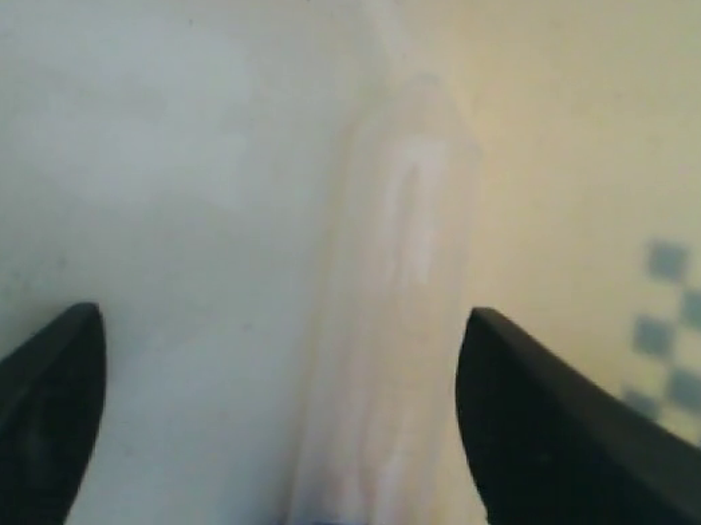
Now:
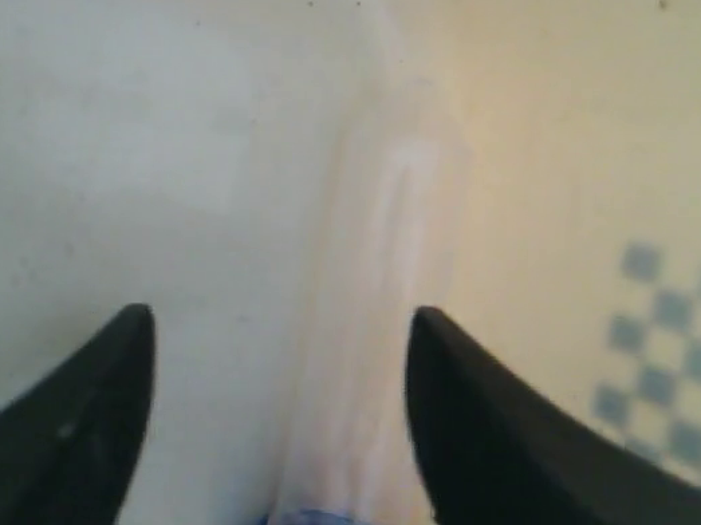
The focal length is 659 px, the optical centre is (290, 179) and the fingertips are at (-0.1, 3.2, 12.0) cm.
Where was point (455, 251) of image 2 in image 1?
[467, 252]
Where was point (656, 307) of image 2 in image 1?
[684, 307]
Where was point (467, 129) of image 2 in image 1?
[479, 128]
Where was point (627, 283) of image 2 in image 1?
[651, 282]
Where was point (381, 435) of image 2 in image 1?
[398, 445]
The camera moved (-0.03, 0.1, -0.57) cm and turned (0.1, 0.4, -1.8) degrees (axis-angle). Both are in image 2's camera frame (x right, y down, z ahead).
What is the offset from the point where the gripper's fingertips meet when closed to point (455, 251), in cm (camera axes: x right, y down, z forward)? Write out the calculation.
Match in image 1: (467, 252)
Lens distortion: small
Corrected for the turn = (467, 252) rotated by (-0.1, -0.4, 1.8) degrees = (460, 258)
Parallax in y = 258 - 251 = 7 px, too small to triangulate
Depth ≈ 15.4 cm
Right of the camera = (x - centre x) × depth / focal length = (455 - 290) × 15.4 / 659 = 3.9 cm
Down from the camera = (y - centre y) × depth / focal length = (251 - 179) × 15.4 / 659 = 1.7 cm
From the fingertips = (right, down, depth) - fingertips = (3.9, 1.7, 15.4) - (-0.1, 3.2, 12.0) = (4.0, -1.5, 3.4) cm
Between the fingers? no
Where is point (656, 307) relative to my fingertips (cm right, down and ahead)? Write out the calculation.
Match in image 1: (684, 307)
Lens distortion: small
Corrected for the turn = (684, 307) rotated by (-0.1, -0.4, 1.8) degrees = (674, 320)
Parallax in x = 674 - 656 = 18 px
Pixels from centre = 674 - 290 = 384 px
Depth = (focal length × move right - pixels from centre × move ahead) / parallax = (659 × (-0.03) - 384 × (-0.57)) / 18 = (-19.77 - (-218.88)) / 18 = 199.11 / 18 = 11.1 cm
Right of the camera = (x - centre x) × depth / focal length = (656 - 290) × 11.1 / 659 = 6.2 cm
Down from the camera = (y - centre y) × depth / focal length = (307 - 179) × 11.1 / 659 = 2.2 cm
From the fingertips = (right, down, depth) - fingertips = (6.2, 2.2, 11.1) - (-0.1, 3.2, 12.0) = (6.3, -1.0, -0.9) cm
Between the fingers? no
